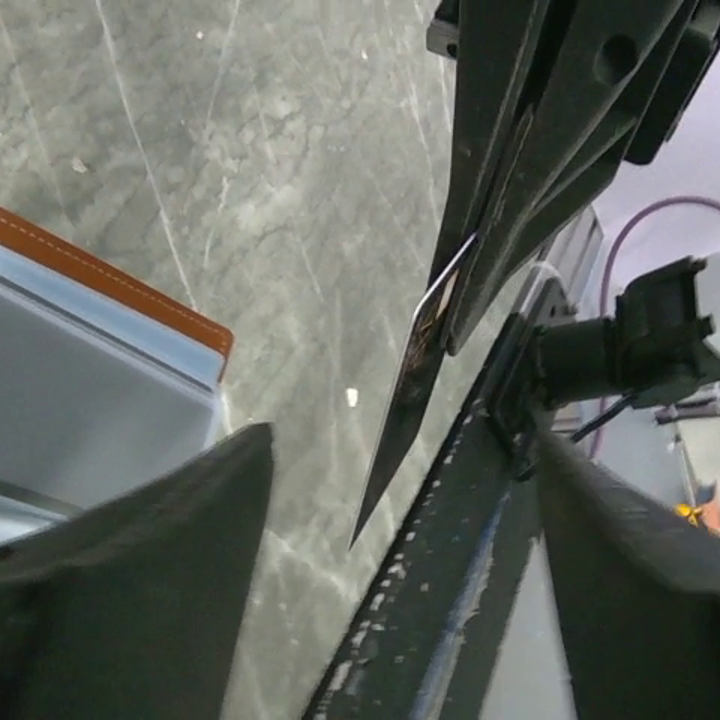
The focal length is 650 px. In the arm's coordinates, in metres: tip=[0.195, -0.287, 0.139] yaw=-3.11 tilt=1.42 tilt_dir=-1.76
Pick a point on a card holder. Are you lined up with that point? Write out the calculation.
Card holder: pixel (41, 401)
Where the gripper would land if it went straight down: (100, 500)
Error right in the image ≈ -0.031 m
Error up in the image ≈ 0.023 m
Image right, in the arm's axes = (cos(yaw), sin(yaw)) = (cos(-3.11), sin(-3.11)) = (-1.000, -0.032)
Image up, in the arm's axes = (-sin(yaw), cos(yaw)) = (0.032, -1.000)
Move = error right * image right + error up * image up = -0.031 * (-1.000, -0.032) + 0.023 * (0.032, -1.000) = (0.032, -0.022) m
Goal = tip + move = (0.195, -0.287) + (0.032, -0.022) = (0.227, -0.309) m
Distance to move = sqrt(0.032^2 + (-0.022)^2) = 0.039 m
Lined up (within 0.02 m)? 0.039 >= 0.02, so no
